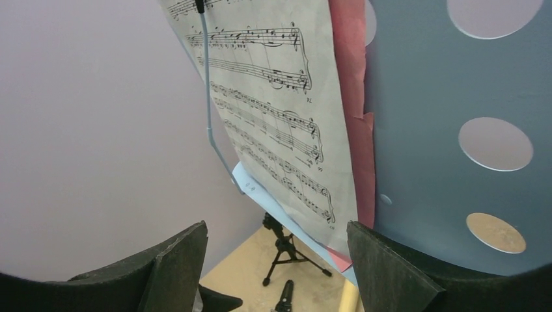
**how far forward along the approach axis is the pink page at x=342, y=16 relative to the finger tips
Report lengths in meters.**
0.02 meters or so.

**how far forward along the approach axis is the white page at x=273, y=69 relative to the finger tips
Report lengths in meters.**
0.06 meters or so.

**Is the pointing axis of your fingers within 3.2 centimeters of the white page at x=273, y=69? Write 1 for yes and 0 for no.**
0

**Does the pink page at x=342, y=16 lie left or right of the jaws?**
For the pink page at x=342, y=16, it's right.

